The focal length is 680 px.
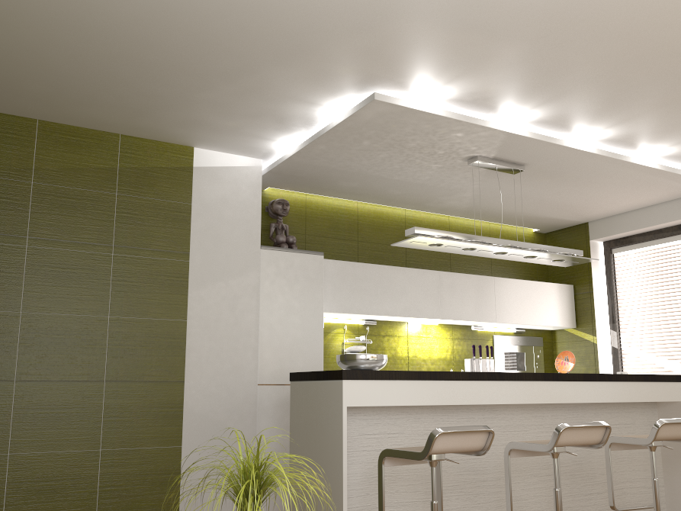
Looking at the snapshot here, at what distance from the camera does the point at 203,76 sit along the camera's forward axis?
3794 millimetres

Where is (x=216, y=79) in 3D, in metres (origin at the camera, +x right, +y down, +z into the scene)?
(-0.70, -0.99, 3.83)

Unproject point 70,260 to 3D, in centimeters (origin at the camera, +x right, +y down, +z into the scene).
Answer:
(-173, 3, 433)

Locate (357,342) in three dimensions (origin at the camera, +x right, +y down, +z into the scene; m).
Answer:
(0.14, 0.74, 5.76)

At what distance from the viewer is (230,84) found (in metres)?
3.89

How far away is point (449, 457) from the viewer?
4162mm

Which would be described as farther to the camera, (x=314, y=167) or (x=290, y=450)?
(x=314, y=167)

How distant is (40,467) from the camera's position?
4.05 m

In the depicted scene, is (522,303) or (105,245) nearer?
(105,245)

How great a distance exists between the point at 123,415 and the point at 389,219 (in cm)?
298

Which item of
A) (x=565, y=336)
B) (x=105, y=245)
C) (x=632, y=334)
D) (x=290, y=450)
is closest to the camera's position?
(x=290, y=450)

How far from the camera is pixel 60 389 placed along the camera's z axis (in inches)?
164

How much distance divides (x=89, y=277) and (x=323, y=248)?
2.09m

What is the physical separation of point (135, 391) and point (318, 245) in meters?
2.07

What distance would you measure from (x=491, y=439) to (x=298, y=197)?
10.0 ft

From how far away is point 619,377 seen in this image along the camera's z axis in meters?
4.74

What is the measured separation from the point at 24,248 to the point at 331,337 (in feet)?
8.31

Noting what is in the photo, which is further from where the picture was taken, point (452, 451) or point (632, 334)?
point (632, 334)

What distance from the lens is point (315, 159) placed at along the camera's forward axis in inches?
193

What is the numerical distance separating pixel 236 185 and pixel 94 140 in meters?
1.03

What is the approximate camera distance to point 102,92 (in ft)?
13.1

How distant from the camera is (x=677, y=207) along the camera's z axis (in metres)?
5.94

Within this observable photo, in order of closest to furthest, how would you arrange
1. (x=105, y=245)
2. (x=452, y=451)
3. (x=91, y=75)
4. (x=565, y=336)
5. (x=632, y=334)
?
(x=452, y=451) < (x=91, y=75) < (x=105, y=245) < (x=632, y=334) < (x=565, y=336)
